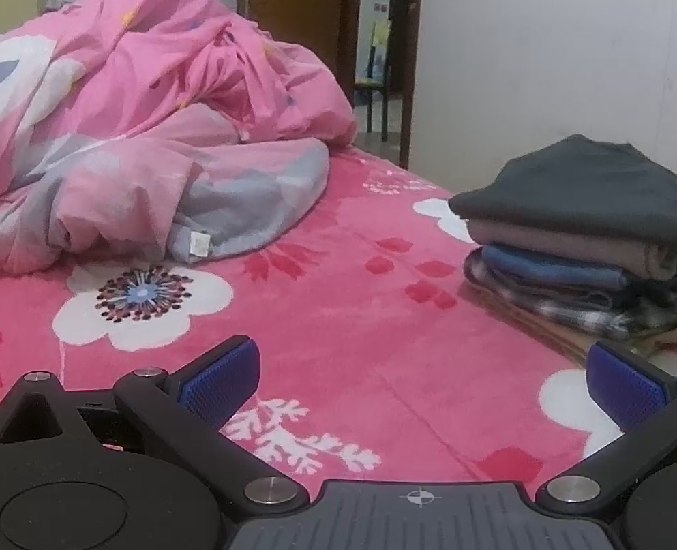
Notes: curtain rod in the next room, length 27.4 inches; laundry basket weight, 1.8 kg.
Pick the farther one: the surface at column 189, row 125 or the surface at column 124, row 159. -> surface at column 189, row 125
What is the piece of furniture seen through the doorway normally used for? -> Sitting on
distance from camera to the pink floral bedspread at pixel column 353, row 320 in mm? Digits only. -> 587
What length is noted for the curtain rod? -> 27.4 inches
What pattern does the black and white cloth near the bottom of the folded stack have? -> It has a plaid, checked pattern.
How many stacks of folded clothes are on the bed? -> There is one stack of folded clothes.
